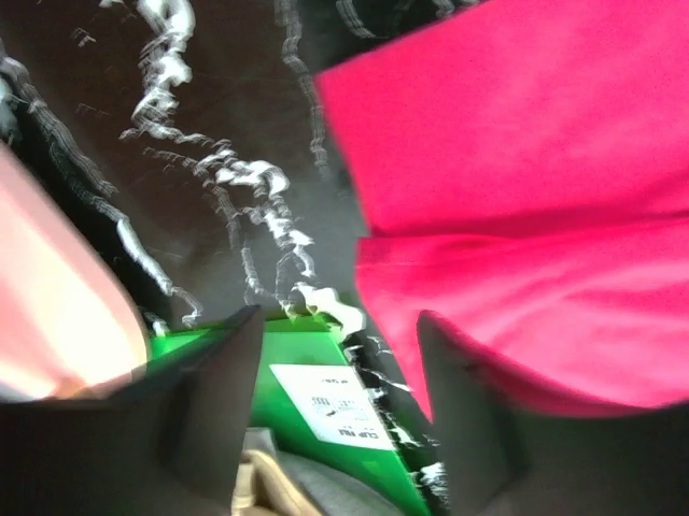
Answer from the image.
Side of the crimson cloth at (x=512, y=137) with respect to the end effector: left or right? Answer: The crimson cloth? right.
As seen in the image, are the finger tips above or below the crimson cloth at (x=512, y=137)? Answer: In the image, the finger tips are below the crimson cloth at (x=512, y=137).
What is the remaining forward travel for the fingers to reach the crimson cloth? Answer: About 4 cm along the axis.
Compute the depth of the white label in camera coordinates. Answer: About 23 cm.
